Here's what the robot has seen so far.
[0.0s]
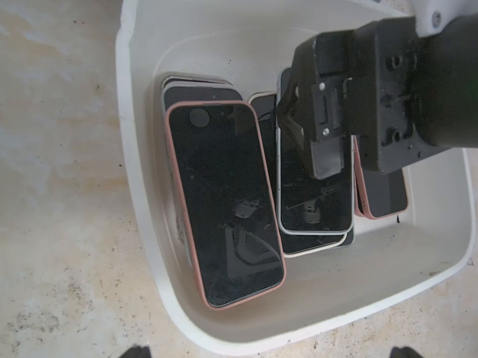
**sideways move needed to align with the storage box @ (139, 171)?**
left by 7.4 cm

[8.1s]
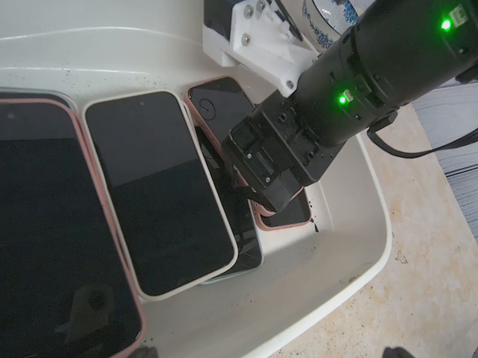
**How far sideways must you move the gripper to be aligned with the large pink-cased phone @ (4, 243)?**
left by 12.5 cm

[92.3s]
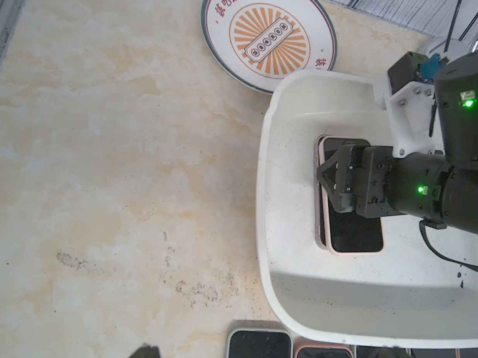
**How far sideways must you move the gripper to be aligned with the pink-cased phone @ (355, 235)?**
right by 12.1 cm

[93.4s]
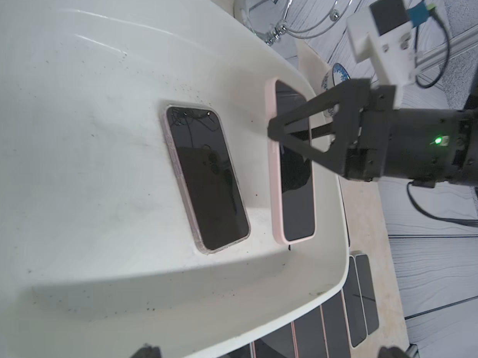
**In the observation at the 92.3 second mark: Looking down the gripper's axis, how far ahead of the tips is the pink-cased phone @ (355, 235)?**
approximately 22.1 cm

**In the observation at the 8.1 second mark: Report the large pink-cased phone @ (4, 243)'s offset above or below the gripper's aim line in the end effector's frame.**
up by 1.7 cm

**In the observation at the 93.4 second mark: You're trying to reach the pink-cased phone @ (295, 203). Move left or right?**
right

